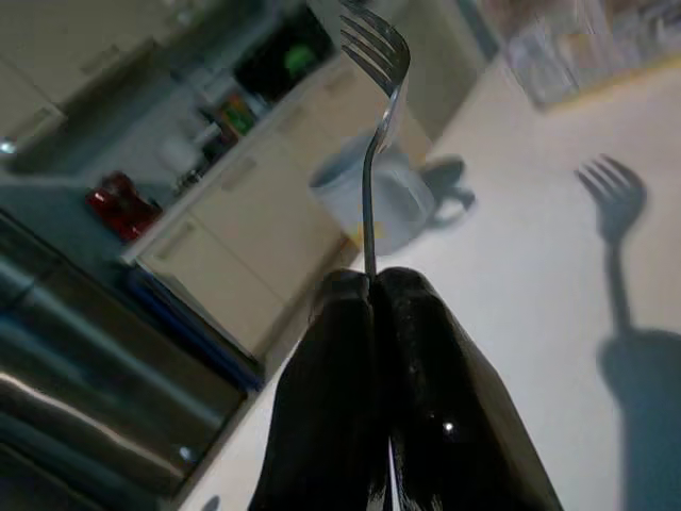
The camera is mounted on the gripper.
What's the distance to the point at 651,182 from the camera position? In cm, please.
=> 22.3
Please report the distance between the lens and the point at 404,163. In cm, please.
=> 33.2
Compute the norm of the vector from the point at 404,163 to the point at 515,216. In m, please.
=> 0.095
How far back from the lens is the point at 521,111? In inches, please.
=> 14.6
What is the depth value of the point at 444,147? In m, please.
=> 0.423
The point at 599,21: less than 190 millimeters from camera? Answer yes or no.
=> No.
